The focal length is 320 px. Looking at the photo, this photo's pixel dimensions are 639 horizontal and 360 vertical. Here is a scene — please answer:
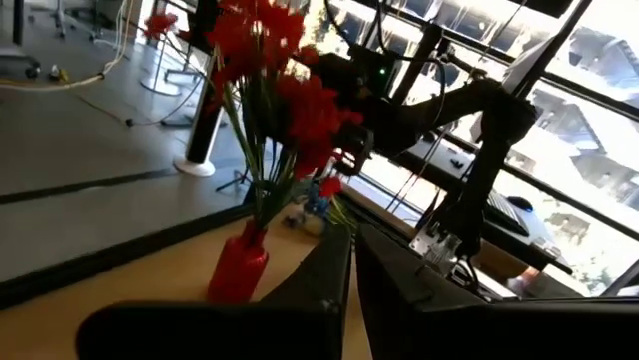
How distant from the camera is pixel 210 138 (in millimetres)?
2459

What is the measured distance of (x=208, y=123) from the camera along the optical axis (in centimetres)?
238.6

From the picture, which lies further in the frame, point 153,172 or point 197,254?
point 153,172

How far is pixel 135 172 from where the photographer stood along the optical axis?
2.169 meters

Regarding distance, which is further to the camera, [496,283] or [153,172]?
[153,172]

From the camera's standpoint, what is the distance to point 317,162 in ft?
1.097

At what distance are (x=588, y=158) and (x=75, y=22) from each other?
609.2 cm

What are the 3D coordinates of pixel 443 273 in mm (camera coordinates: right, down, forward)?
(258, 192, 685)

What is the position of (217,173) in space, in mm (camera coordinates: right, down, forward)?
(-855, -78, 2627)

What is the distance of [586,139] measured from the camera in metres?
3.100

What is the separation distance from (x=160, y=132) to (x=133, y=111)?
0.408 meters

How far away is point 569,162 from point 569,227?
673 mm

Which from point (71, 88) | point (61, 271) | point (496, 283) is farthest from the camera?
point (71, 88)

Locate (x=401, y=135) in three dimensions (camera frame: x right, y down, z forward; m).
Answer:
(0.117, -0.070, 0.478)

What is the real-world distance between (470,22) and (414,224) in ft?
10.094

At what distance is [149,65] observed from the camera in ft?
13.519

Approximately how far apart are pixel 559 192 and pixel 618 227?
59.1cm

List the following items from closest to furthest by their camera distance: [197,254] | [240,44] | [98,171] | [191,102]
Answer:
[240,44]
[197,254]
[98,171]
[191,102]

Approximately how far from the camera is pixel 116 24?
13.960 ft

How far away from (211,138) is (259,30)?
2319mm

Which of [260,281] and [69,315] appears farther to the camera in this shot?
[260,281]

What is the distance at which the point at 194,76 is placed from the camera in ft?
14.393

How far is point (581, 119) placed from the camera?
3.090 meters
